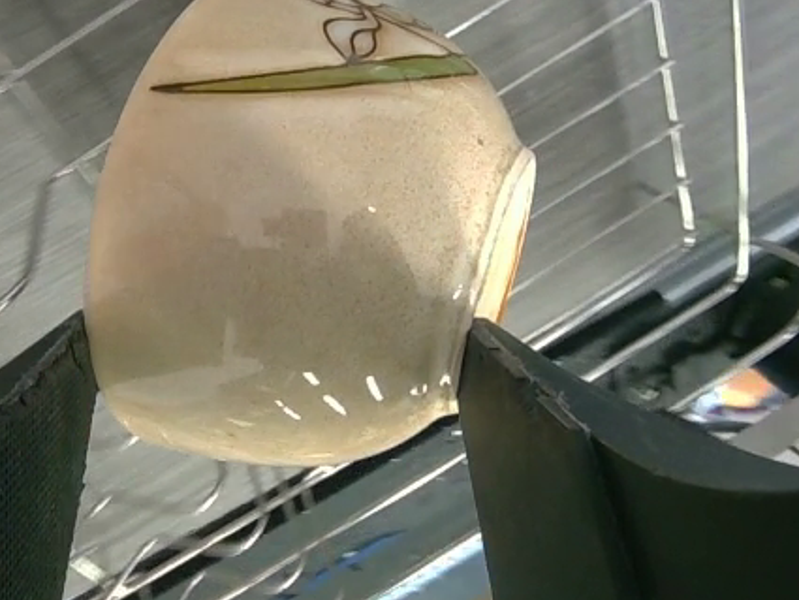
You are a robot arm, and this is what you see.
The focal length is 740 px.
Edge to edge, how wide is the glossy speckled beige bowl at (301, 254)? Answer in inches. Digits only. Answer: 3.1
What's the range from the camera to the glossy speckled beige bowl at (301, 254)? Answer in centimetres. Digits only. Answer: 12.2
